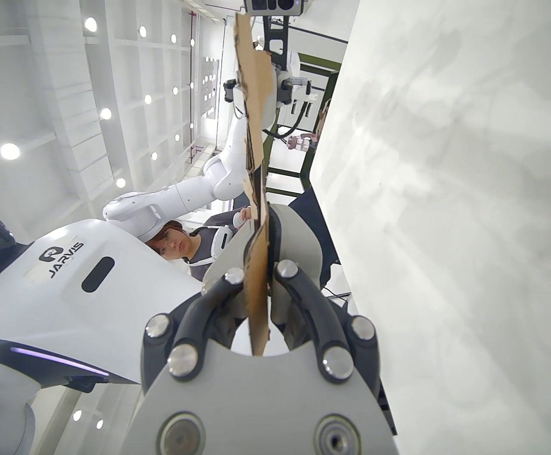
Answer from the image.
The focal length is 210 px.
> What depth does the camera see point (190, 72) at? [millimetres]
~6472 millimetres
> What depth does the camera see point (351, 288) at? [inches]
~14.7 inches
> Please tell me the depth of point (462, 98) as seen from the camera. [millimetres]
~195 millimetres
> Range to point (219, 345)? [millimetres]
~62 millimetres
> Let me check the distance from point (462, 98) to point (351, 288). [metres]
~0.319 metres
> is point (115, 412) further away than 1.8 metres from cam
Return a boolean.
True
